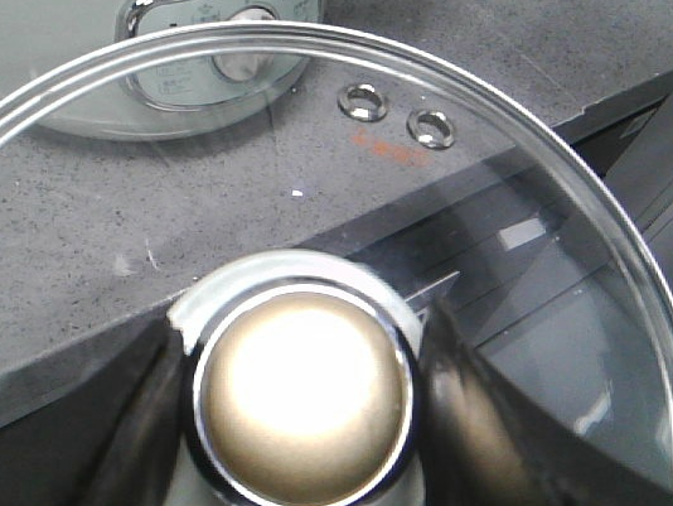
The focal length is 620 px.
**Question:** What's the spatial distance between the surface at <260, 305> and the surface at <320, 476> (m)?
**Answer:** 0.032 meters

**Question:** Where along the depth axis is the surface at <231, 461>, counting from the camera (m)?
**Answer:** 0.109 meters

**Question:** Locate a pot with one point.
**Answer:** <35, 29>

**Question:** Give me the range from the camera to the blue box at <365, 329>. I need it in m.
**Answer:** This image doesn't seem to have a blue box in it.

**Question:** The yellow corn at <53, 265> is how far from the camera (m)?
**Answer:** The camera can't see the yellow corn from here.

